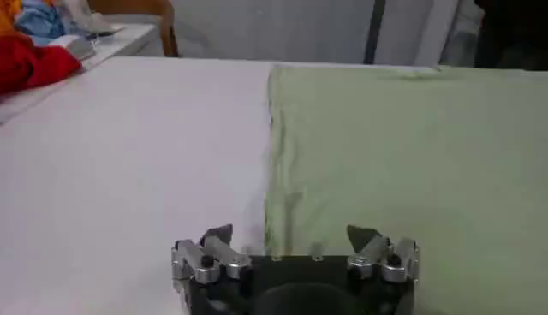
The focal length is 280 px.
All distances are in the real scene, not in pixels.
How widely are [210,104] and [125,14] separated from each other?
1730 millimetres

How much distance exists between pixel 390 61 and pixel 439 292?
6.059ft

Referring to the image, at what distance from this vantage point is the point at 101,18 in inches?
29.55

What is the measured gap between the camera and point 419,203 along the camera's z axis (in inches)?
11.07

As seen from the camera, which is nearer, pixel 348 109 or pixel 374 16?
pixel 348 109

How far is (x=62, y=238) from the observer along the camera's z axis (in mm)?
243

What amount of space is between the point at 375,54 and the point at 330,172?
1.704 meters

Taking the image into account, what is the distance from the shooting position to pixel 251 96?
466 mm

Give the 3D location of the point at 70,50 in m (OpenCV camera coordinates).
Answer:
(-0.418, -0.226, 0.574)

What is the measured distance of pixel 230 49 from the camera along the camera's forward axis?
1804 millimetres

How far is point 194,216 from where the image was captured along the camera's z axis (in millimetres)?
265

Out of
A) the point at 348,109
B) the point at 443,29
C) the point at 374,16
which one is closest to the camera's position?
the point at 348,109

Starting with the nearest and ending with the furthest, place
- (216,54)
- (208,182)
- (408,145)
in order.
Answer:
(208,182) → (408,145) → (216,54)

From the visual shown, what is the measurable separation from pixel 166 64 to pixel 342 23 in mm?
1406

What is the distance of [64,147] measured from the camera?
347mm

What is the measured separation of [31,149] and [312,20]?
1651 millimetres

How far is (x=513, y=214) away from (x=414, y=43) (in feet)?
5.729

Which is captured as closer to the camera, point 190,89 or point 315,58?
point 190,89

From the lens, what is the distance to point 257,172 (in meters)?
0.316

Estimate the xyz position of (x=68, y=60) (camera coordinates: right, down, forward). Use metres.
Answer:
(-0.380, -0.185, 0.515)

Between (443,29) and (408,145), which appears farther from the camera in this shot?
(443,29)

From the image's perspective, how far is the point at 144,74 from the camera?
0.532 m

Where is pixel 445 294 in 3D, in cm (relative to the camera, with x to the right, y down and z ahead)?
(12.6, 9.8, 20.6)
